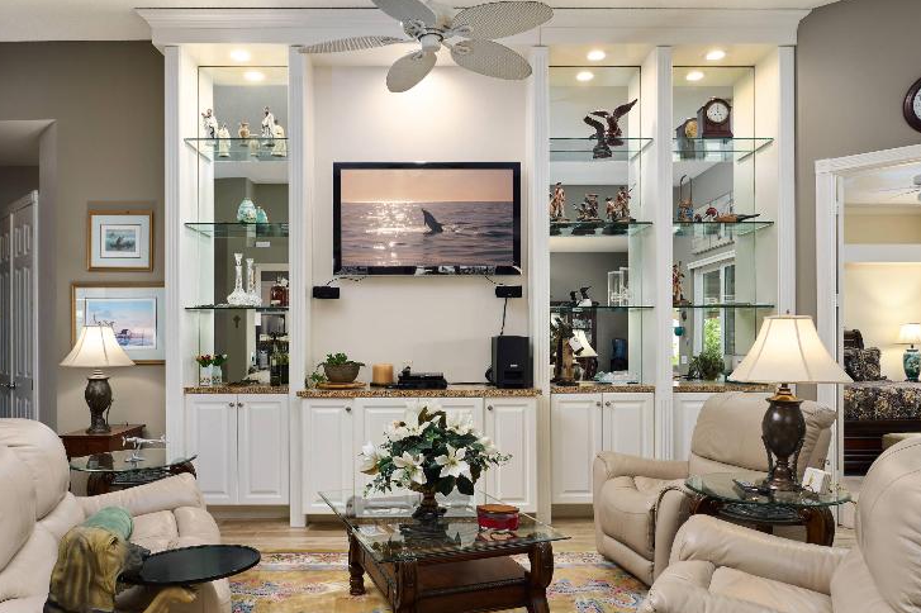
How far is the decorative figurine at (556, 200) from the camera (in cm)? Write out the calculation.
Endpoints: (557, 183), (558, 223)
Physical span ≈ 27.8 cm
Apparent span = √((558 − 557)² + (223 − 183)²) = 40 px
Focal length ≈ 670 px
Distance from the camera = focal length × physical span / apparent span = 670 × 27.8 / 40 = 465.6 cm
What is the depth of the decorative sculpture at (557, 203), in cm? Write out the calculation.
Endpoints: (557, 183), (557, 222)
Physical span ≈ 27.6 cm
Apparent span = 222 − 183 = 39 px
Distance from the camera = focal length × physical span / apparent span = 670 × 27.6 / 39 = 474.2 cm
